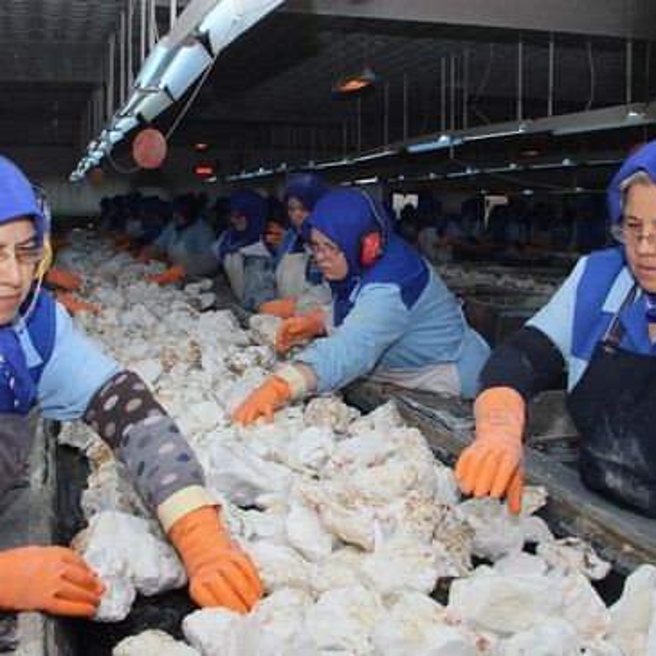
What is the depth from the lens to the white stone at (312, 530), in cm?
185.0
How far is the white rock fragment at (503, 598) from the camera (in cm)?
147.7
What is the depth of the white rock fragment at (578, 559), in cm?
182.0
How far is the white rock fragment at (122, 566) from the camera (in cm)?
169.0
